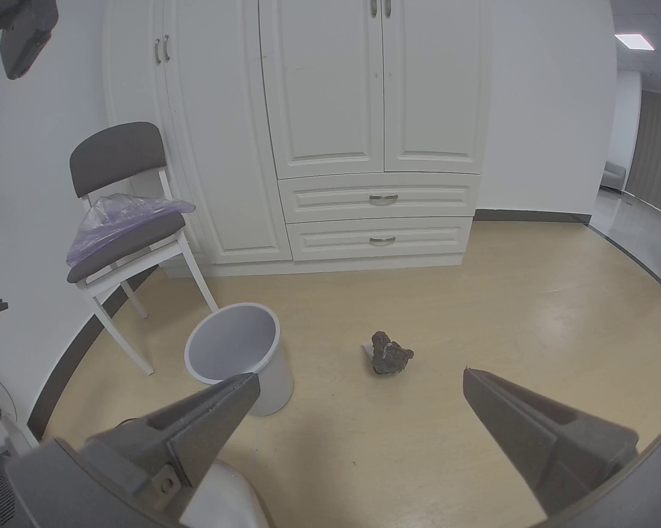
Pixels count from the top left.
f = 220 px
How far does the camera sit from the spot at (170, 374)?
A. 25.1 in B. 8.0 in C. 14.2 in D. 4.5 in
A.
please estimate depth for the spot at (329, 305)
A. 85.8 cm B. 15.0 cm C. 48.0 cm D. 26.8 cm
A.
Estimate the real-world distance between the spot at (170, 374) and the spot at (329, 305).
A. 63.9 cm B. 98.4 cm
A.
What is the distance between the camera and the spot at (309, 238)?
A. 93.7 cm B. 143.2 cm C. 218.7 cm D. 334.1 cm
A.
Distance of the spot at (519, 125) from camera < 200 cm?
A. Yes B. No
A.
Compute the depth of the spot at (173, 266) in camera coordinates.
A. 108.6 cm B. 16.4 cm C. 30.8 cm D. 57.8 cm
A.
